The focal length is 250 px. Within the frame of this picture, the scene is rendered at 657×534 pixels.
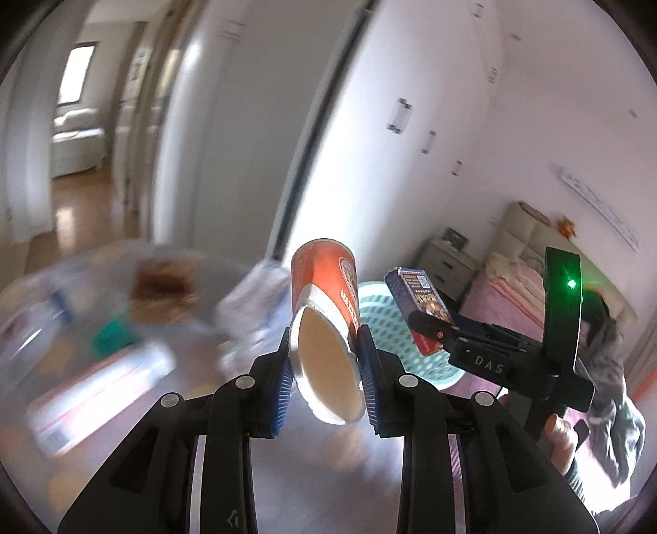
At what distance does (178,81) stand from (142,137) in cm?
121.6

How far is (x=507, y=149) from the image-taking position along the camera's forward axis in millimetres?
1700

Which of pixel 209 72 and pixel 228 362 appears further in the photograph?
pixel 209 72

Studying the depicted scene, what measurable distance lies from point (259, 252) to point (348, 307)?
2.185 feet

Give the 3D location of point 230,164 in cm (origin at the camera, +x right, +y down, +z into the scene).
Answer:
(-33.6, -36.5, 76.3)

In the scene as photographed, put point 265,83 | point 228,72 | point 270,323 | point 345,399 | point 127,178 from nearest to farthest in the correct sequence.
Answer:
1. point 345,399
2. point 270,323
3. point 265,83
4. point 228,72
5. point 127,178

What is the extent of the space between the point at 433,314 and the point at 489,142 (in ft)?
8.070

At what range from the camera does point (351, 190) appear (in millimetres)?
796

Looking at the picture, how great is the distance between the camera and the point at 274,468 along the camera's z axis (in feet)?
0.563

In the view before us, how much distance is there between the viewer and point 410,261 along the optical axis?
2.150 metres

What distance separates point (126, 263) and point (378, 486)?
1.392ft

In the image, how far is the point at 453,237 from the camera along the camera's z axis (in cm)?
223.1

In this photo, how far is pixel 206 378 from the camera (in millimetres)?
222

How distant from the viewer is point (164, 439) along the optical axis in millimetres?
47

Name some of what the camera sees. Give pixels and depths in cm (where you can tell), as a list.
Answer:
- clear bottle [33, 329]
- white carton [255, 312]: 26.9 cm
- orange paper cup [325, 296]: 11.8 cm
- brown box [164, 288]: 26.8 cm
- white tube package [98, 394]
- bed [518, 296]: 131.2 cm

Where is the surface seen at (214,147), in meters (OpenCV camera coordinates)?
(-0.433, -0.470, 0.809)

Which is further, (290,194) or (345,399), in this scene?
(290,194)

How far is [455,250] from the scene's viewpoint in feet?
7.107
